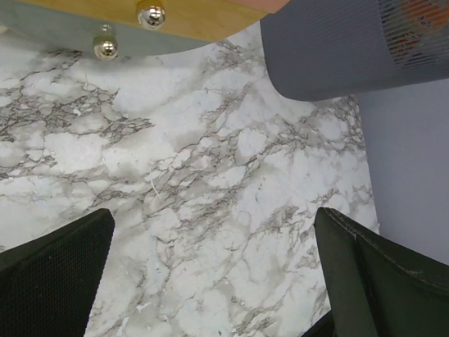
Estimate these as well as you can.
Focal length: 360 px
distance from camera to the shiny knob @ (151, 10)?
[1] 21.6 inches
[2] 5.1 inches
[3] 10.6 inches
3
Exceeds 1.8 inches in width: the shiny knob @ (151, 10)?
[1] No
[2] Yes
1
